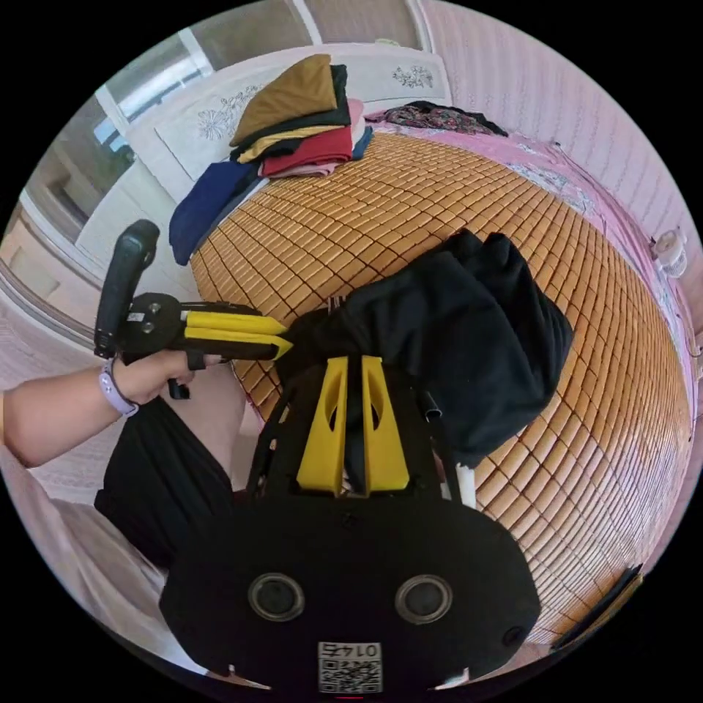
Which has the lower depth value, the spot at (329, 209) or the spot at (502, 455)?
The spot at (502, 455)

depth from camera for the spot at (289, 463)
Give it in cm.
Roughly 6.3cm

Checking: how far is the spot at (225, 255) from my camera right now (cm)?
Roughly 35.2cm

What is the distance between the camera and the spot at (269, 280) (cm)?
Roughly 29.1cm

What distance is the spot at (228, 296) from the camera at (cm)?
Roughly 30.4cm

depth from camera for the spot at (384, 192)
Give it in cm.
Roughly 32.1cm

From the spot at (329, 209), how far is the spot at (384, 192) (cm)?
Roughly 11.4cm

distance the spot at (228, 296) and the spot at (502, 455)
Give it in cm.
Roughly 44.3cm

